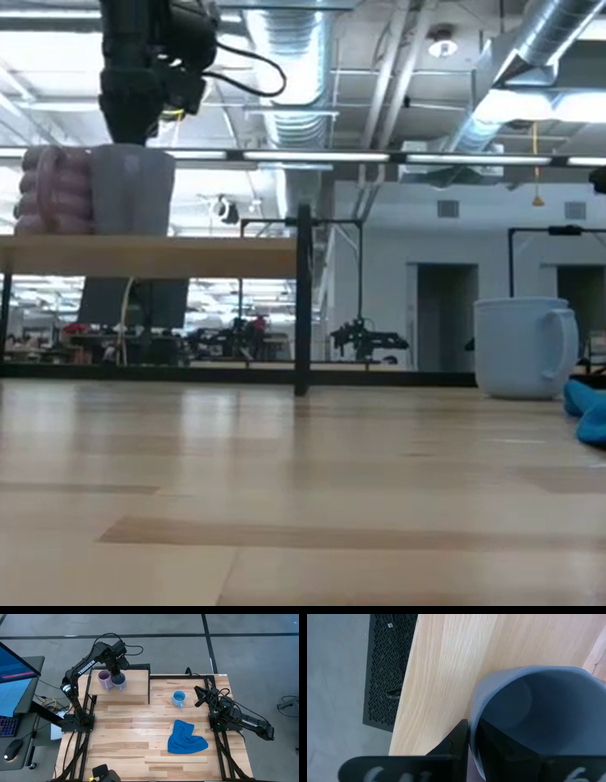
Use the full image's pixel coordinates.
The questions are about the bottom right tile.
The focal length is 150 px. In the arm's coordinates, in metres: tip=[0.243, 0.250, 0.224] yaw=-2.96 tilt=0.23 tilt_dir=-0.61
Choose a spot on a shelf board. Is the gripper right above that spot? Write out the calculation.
Shelf board: at (438, 670)
Spot straight below the gripper: (476, 702)
Gap right in the image ≈ -0.048 m
Gap up in the image ≈ 0.040 m
Image right, in the arm's axes = (cos(yaw), sin(yaw)) = (cos(-2.96), sin(-2.96)) = (-0.984, -0.181)
Image up, in the arm's axes = (-sin(yaw), cos(yaw)) = (0.181, -0.984)
Move = gap right × image right + gap up × image up = -0.048 × (-0.984, -0.181) + 0.040 × (0.181, -0.984) = (0.054, -0.031) m
Target = tip + move = (0.243, 0.250) + (0.054, -0.031) = (0.297, 0.219) m
Distance to move = √(0.054² + (-0.031)²) = 0.062 m
Lined up (within 0.02 m)? 0.062 ≥ 0.02, so no
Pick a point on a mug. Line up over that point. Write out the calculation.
Mug: at (531, 721)
Spot straight below the gripper: (476, 702)
Gap right in the image ≈ 0.058 m
Gap up in the image ≈ -0.013 m
Image right, in the arm's axes = (cos(yaw), sin(yaw)) = (cos(-2.96), sin(-2.96)) = (-0.984, -0.181)
Image up, in the arm's axes = (-sin(yaw), cos(yaw)) = (0.181, -0.984)
Move = gap right × image right + gap up × image up = 0.058 × (-0.984, -0.181) + (-0.013) × (0.181, -0.984) = (-0.059, 0.002) m
Target = tip + move = (0.243, 0.250) + (-0.059, 0.002) = (0.184, 0.252) m
Distance to move = √((-0.059)² + 0.002²) = 0.059 m
Already lined up (within 0.02 m)? 0.059 ≥ 0.02, so no
